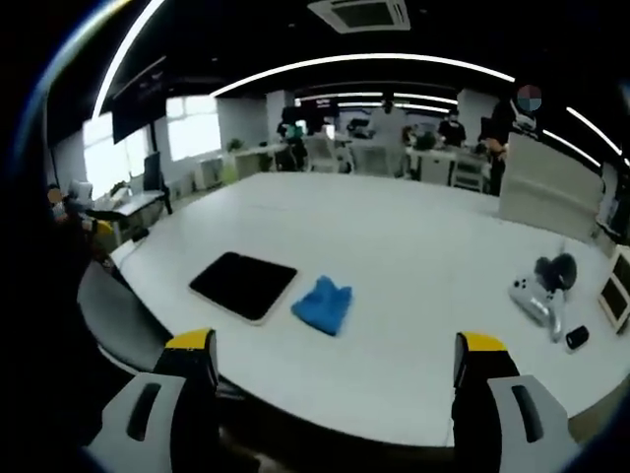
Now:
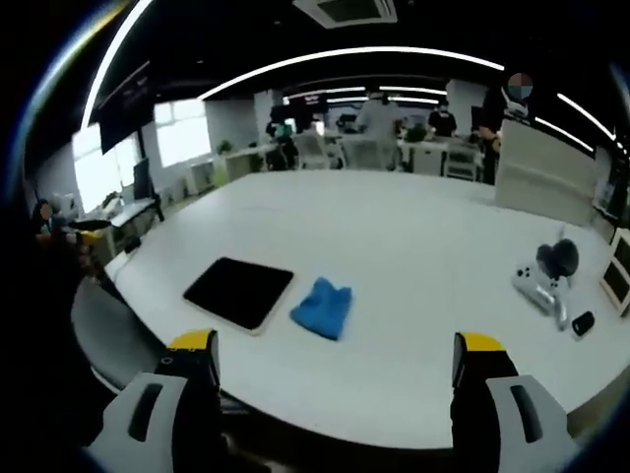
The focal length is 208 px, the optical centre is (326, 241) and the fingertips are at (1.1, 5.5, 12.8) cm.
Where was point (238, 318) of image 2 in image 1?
[241, 309]
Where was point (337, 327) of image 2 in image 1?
[336, 324]
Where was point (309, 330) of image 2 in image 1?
[310, 325]
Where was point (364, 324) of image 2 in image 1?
[363, 323]
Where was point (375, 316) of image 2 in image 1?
[373, 316]
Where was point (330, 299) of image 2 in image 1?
[331, 297]
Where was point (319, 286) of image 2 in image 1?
[321, 284]
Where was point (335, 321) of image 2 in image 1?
[335, 318]
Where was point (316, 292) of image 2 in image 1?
[318, 289]
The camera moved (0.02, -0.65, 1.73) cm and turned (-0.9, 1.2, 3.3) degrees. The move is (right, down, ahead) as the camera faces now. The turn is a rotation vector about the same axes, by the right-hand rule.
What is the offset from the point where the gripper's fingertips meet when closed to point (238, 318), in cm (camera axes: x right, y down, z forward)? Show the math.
Match in image 1: (241, 309)
Lens distortion: too large to triangulate
Depth ≈ 32.3 cm
Right of the camera ≈ -15.4 cm
Down from the camera ≈ 13.5 cm
Offset = (right, down, depth) - fingertips = (-15.4, 13.5, 32.3) - (1.1, 5.5, 12.8) = (-16.5, 8.0, 19.5) cm
Would closing now pinch that exact spot? no
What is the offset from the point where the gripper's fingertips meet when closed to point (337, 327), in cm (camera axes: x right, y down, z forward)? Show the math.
Match in image 1: (336, 324)
Lens distortion: small
With the camera's turn undone = (336, 324) rotated by (0.9, -1.2, -3.3) degrees = (336, 320)
Shift in y = 320 - 327 = -7 px, too small to triangulate
Depth ≈ 29.3 cm
Right of the camera ≈ 1.6 cm
Down from the camera ≈ 12.9 cm
Offset = (right, down, depth) - fingertips = (1.6, 12.9, 29.3) - (1.1, 5.5, 12.8) = (0.5, 7.4, 16.5) cm
Would closing now pinch that exact spot? no
